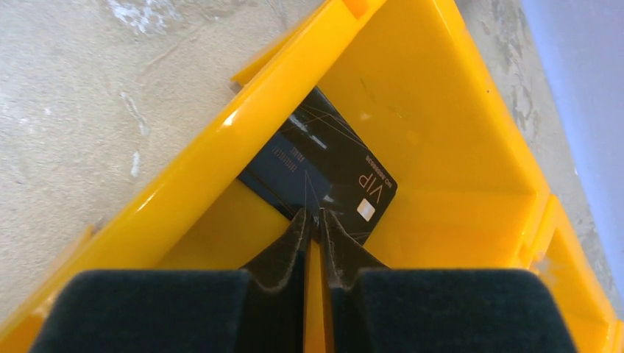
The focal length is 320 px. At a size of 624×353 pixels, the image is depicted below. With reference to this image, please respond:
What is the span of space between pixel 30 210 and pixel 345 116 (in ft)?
0.431

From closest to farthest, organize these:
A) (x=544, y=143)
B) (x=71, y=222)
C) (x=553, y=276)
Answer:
(x=71, y=222)
(x=553, y=276)
(x=544, y=143)

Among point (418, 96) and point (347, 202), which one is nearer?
point (418, 96)

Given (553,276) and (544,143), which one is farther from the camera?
(544,143)

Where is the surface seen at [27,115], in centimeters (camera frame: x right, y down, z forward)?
(-9.4, -2.1, 10.2)

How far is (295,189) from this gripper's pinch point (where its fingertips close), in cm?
1.5

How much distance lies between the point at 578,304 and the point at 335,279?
18.0cm

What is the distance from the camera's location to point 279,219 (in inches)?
5.91

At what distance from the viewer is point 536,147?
29.7cm

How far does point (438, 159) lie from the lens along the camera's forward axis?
5.92 inches

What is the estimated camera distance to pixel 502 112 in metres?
0.121

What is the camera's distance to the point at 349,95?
0.152 metres

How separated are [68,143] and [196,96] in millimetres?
48

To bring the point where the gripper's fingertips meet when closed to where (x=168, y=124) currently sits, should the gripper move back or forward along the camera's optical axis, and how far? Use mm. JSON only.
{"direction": "back", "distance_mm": 24}

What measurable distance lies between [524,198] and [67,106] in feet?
0.582

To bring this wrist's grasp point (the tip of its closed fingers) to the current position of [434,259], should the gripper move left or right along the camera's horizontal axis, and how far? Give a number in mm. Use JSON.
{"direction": "right", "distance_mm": 56}

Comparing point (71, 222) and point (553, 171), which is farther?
point (553, 171)

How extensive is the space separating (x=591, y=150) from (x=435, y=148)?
32.4 centimetres

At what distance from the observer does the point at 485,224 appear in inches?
5.45

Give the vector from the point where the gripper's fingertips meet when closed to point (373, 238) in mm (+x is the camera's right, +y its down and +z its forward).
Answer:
(33, 16, 29)

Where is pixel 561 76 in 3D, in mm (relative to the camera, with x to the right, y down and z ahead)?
(247, -107, 320)

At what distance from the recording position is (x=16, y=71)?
101mm

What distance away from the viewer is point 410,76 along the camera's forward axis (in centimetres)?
12.6

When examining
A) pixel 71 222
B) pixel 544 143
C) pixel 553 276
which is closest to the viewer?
pixel 71 222

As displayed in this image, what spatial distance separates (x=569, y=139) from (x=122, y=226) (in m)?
0.417

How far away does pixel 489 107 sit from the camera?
0.117m

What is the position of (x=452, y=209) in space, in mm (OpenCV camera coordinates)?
(66, 13, 155)
